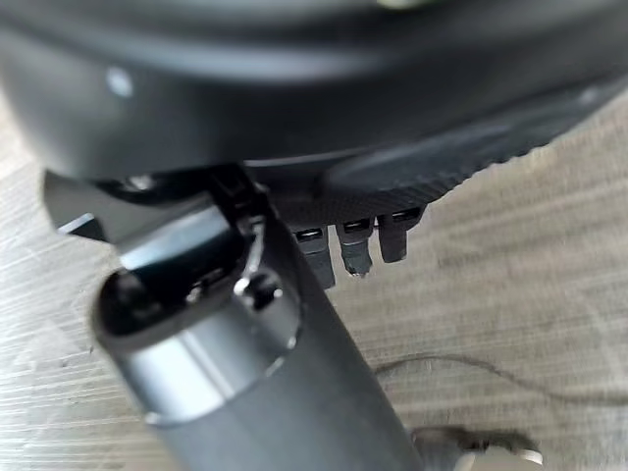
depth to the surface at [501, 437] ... 49 cm.
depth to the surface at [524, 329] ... 50 cm.
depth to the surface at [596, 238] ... 48 cm.
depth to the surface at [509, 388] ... 50 cm.
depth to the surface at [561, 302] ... 49 cm.
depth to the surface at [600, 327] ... 47 cm.
